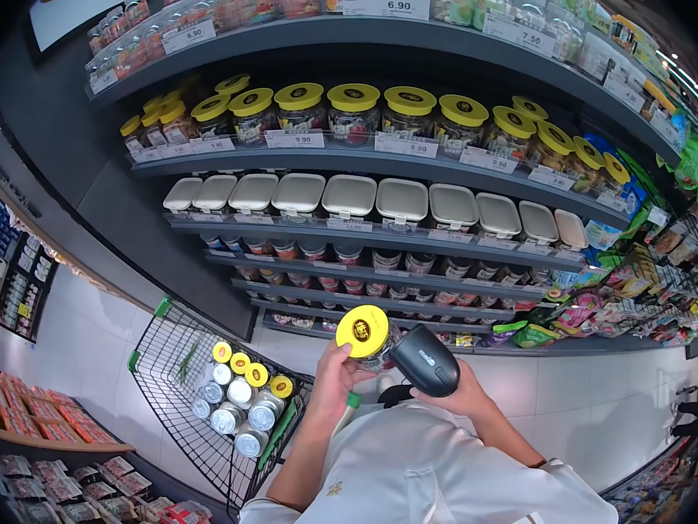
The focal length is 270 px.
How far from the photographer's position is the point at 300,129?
39.6 cm

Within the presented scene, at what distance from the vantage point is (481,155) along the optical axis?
1.217 ft

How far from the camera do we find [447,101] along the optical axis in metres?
0.351

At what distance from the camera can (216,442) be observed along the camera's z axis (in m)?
0.756

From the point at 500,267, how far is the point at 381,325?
0.553 m

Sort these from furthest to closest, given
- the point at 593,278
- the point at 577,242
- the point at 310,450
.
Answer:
1. the point at 593,278
2. the point at 577,242
3. the point at 310,450

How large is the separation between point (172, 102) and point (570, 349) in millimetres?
2285

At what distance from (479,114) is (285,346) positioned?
1.637 meters

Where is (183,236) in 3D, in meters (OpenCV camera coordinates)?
(-0.536, -0.086, 0.749)

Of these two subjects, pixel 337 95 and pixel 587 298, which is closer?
pixel 337 95

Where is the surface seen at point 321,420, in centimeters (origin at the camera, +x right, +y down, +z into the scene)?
(-4.0, 22.9, 34.0)

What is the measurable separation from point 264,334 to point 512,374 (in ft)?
5.342

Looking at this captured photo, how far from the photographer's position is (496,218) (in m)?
0.537

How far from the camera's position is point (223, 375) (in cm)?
87.2

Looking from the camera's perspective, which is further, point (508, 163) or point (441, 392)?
point (508, 163)

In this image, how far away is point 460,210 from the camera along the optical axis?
549 mm

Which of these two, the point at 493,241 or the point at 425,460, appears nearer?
the point at 425,460

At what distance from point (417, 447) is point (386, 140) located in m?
0.444

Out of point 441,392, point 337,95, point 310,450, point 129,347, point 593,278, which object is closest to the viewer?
point 441,392

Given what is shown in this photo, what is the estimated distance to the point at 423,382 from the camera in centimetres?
30.1

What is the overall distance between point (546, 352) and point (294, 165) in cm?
173.8

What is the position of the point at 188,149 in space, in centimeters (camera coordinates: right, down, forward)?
(-32.0, -22.9, 43.4)

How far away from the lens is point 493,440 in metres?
0.292
